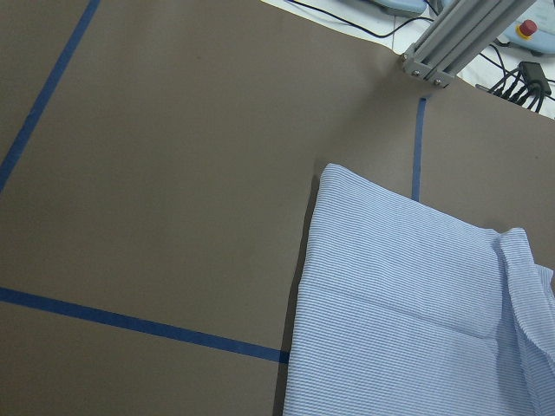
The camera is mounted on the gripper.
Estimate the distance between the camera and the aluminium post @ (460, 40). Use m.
0.467 m
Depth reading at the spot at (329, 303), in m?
0.383 m
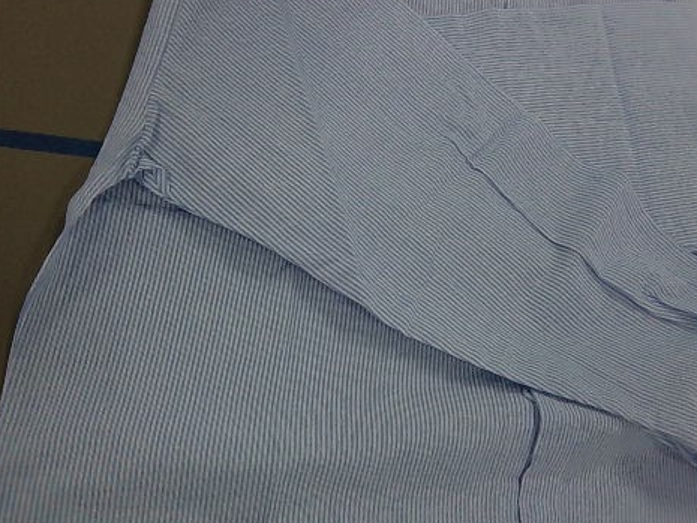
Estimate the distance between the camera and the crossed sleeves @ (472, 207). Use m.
0.421 m
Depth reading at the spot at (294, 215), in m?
0.384 m
